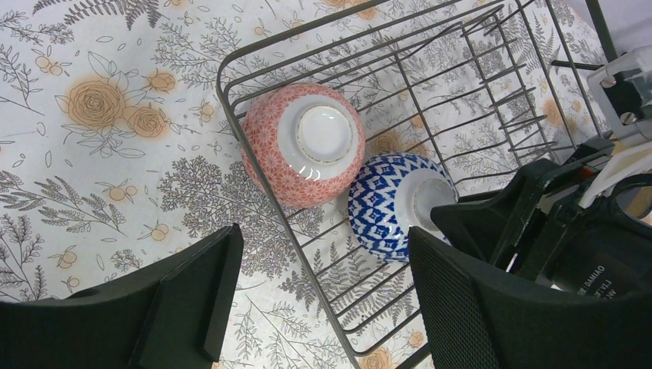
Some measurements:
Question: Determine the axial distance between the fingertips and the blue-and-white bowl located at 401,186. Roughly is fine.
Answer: Still 11 cm.

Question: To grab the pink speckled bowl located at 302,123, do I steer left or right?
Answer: Confirmed: left.

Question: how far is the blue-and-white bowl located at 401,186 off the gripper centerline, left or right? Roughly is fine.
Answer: 7 cm to the right or so.

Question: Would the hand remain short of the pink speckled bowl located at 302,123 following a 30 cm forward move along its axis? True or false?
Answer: False.

